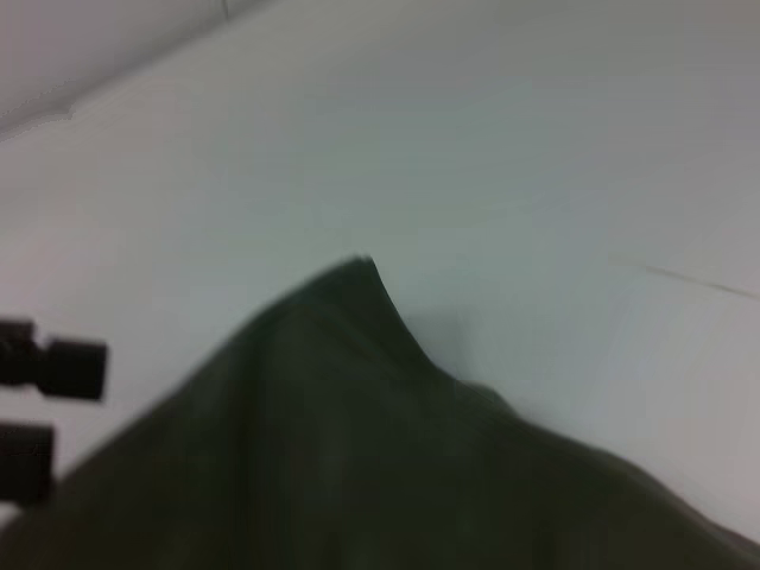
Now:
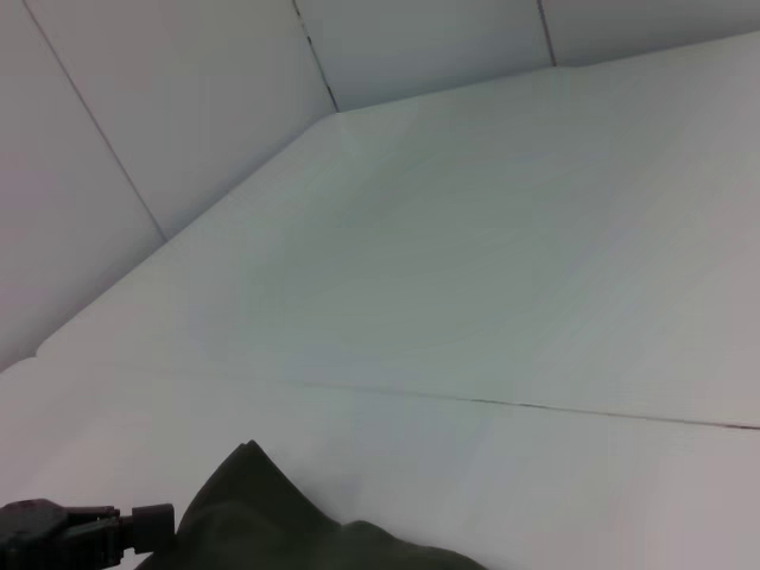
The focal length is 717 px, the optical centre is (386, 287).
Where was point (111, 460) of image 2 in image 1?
[154, 241]
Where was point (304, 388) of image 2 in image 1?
[404, 212]
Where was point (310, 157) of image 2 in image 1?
out of view
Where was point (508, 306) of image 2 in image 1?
[684, 169]
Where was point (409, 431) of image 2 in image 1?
[548, 291]
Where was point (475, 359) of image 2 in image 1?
[639, 222]
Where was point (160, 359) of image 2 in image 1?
[219, 141]
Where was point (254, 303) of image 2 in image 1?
[338, 102]
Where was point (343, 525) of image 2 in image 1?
[458, 380]
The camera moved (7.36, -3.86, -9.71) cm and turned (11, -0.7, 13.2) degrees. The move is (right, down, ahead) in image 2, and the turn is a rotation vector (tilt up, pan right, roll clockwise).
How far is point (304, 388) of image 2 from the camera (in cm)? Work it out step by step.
Match in image 1: (404, 212)
Lens distortion: small
Without the rotation = (404, 212) rotated by (-11, 0.7, -13.2) degrees = (411, 346)
Shift in x = 411 − 304 = 107 px
Pixels from centre = 411 − 386 = 25 px
Depth = (focal length × move right − pixels from centre × move ahead) ÷ shift = (717 × 7.36 − 25 × (-9.71)) ÷ 107 = (5277.12 − (-242.75)) ÷ 107 = 5519.87 ÷ 107 = 51.6 cm
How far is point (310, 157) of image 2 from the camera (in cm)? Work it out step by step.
Match in image 1: out of view, so can't triangulate
Estimated depth ≈ 100.6 cm
